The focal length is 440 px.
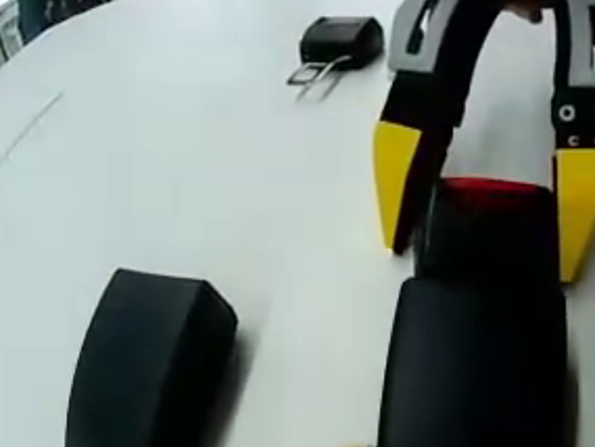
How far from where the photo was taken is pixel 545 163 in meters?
0.178

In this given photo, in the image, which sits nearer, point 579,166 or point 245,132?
point 579,166

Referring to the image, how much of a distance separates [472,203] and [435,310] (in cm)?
4.1

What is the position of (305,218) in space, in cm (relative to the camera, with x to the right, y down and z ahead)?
(0.4, -0.2, 18.9)

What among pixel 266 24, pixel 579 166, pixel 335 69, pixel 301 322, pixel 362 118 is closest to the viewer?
pixel 579 166

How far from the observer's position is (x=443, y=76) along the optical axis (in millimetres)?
155

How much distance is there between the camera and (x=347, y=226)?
0.180 metres

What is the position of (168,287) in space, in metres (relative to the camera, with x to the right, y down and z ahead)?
(-0.044, 0.020, 0.142)

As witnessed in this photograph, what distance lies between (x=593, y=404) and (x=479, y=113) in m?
0.160

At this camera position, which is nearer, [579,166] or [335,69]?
[579,166]

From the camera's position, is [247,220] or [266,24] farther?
[266,24]

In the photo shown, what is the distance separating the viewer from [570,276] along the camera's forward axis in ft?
0.414

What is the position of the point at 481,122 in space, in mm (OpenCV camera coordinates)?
(92, -54, 210)

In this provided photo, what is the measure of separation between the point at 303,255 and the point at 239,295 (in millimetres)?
30

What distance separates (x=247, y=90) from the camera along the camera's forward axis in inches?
11.32

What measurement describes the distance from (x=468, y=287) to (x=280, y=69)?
23.1 centimetres

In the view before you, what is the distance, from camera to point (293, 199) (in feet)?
0.656

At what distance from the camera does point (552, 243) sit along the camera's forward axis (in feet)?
0.397

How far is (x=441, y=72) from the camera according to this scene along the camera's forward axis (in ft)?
0.508

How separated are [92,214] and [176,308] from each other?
134 millimetres

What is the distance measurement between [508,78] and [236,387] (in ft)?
0.734

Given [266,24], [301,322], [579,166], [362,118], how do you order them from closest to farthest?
[579,166] → [301,322] → [362,118] → [266,24]

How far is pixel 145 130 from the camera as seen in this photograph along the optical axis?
0.287 m
